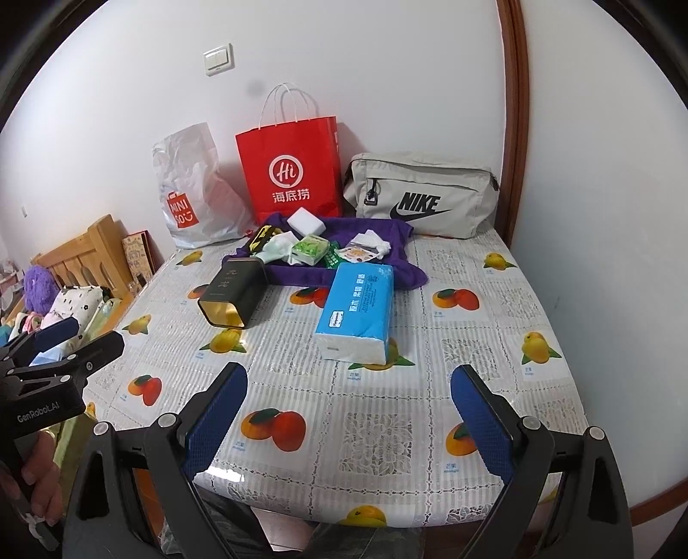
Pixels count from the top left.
[request] is the surface at (202, 256) nearer to camera compared to the surface at (266, 461)
[reply] No.
[request] How far do you reckon the surface at (416, 247) is from the surface at (443, 450)? Reply in plain English.
[reply] 42.3 centimetres or so.
[request] Where along the depth axis is the surface at (443, 450), counting from the camera? Reply in plain English.
[reply] Roughly 24.5 centimetres from the viewpoint.
[request] What depth does the camera see the surface at (401, 204) at? Reply in plain English.
[reply] 56.7 centimetres or so.
[request] Along the viewing direction, how far away is the surface at (228, 102)? Reply in plain English.
[reply] It's about 54.7 centimetres away.
